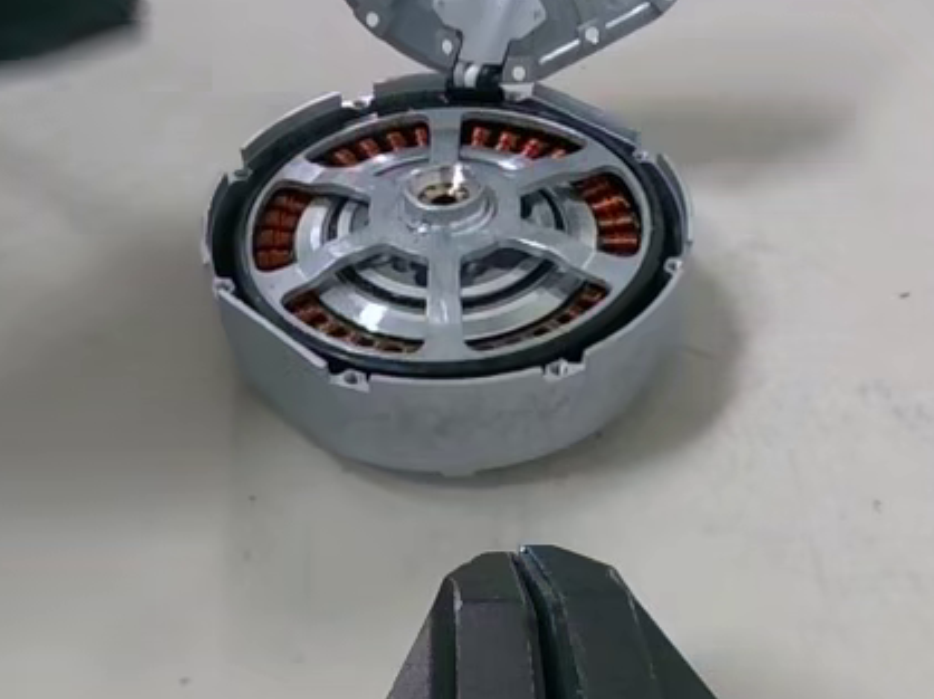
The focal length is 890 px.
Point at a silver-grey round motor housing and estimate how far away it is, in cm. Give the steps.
Position in the image: (450, 266)
Endpoints: (203, 250), (672, 300)
Apparent size = √((672 − 203)² + (300 − 250)²) = 472 px
Physical size ≈ 8.8 cm
Distance from the camera = focal length × physical size / apparent size = 890 × 8.8 / 472 = 16.6 cm
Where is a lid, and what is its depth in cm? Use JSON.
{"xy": [468, 14], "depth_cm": 18.8}
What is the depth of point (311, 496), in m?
0.165
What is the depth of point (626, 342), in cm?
15.1
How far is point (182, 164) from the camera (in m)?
0.229
